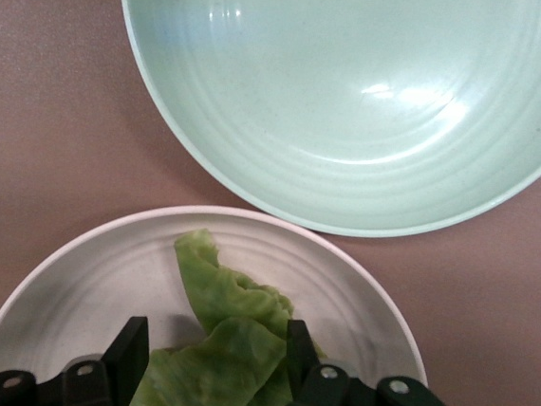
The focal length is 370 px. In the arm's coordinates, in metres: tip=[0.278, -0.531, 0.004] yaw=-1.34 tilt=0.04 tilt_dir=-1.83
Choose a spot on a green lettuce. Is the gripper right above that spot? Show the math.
Green lettuce: pixel (223, 356)
Going straight down, the gripper lands at: (217, 347)
Gap right in the image: about 0.003 m
Gap up in the image: about 0.000 m
Image right, in the arm's axes = (cos(yaw), sin(yaw)) = (cos(-1.34), sin(-1.34)) = (0.229, -0.973)
Image up, in the arm's axes = (-sin(yaw), cos(yaw)) = (0.973, 0.229)
Move = gap right * image right + gap up * image up = 0.003 * (0.229, -0.973) + 0.000 * (0.973, 0.229) = (0.001, -0.003) m
New position = tip + move = (0.278, -0.531) + (0.001, -0.003) = (0.279, -0.534) m
Length of the move = sqrt(0.001^2 + (-0.003)^2) = 0.003 m
Lined up (within 0.02 m)? 0.003 < 0.02, so yes
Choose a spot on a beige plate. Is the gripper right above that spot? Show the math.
Beige plate: pixel (77, 286)
Going straight down, the gripper lands at: (217, 347)
Gap right in the image: about -0.060 m
Gap up in the image: about 0.029 m
Image right, in the arm's axes = (cos(yaw), sin(yaw)) = (cos(-1.34), sin(-1.34)) = (0.229, -0.973)
Image up, in the arm's axes = (-sin(yaw), cos(yaw)) = (0.973, 0.229)
Move = gap right * image right + gap up * image up = -0.060 * (0.229, -0.973) + 0.029 * (0.973, 0.229) = (0.014, 0.065) m
New position = tip + move = (0.278, -0.531) + (0.014, 0.065) = (0.292, -0.466) m
Length of the move = sqrt(0.014^2 + 0.065^2) = 0.066 m
Lined up (within 0.02 m)? 0.066 >= 0.02, so no
